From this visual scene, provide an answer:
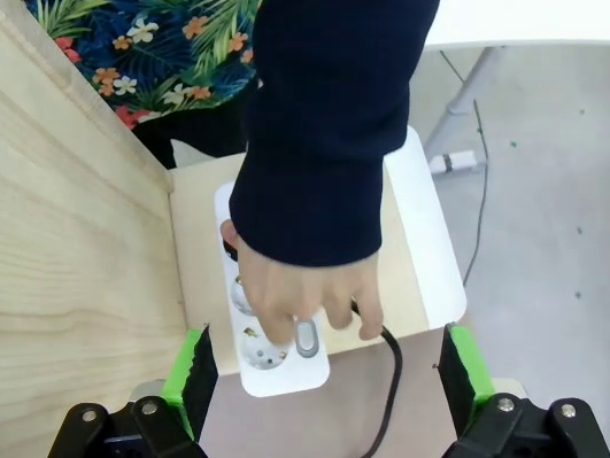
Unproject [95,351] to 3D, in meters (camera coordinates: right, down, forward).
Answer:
(-0.106, 0.062, 0.185)

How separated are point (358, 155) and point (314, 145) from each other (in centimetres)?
2.3

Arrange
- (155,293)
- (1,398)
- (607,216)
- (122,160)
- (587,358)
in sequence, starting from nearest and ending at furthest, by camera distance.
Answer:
(1,398)
(122,160)
(155,293)
(587,358)
(607,216)

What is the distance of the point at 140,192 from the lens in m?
0.302

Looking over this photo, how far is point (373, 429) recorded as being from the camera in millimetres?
378

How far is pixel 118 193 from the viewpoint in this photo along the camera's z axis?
0.257 m

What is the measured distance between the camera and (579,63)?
148.2 cm

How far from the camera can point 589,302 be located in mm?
1258

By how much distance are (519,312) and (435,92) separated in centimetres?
86.4

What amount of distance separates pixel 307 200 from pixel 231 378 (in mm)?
254

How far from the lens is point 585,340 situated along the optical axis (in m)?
1.229

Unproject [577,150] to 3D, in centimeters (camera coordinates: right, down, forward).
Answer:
(108.2, -31.0, 138.6)

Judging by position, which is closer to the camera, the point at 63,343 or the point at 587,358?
the point at 63,343

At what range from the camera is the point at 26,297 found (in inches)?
5.40

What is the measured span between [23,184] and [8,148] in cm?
1.7

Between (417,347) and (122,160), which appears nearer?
(122,160)

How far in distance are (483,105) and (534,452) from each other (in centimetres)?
157.8

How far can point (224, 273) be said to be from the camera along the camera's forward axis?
364mm

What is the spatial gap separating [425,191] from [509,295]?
3.623 ft

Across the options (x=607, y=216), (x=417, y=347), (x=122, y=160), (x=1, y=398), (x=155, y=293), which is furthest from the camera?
(x=607, y=216)

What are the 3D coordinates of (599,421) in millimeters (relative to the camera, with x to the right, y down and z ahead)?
(1094, 733, 1156)

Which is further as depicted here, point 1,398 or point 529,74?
point 529,74

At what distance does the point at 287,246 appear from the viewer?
0.746ft
